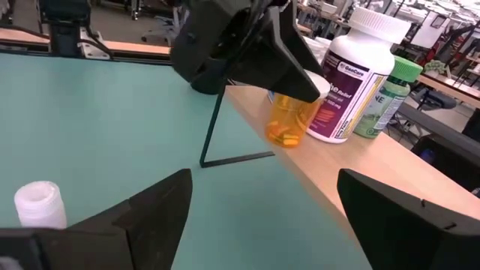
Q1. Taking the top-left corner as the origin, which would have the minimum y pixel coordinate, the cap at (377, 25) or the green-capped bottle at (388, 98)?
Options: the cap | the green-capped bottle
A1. the cap

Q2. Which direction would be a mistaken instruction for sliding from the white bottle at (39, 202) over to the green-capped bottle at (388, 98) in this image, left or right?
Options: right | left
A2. left

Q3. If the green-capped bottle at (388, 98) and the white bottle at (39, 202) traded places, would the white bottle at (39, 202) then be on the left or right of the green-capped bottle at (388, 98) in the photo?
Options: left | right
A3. right

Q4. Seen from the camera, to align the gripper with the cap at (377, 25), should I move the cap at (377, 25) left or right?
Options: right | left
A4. left

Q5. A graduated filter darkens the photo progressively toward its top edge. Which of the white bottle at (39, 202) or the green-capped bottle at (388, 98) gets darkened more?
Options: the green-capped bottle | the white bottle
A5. the green-capped bottle

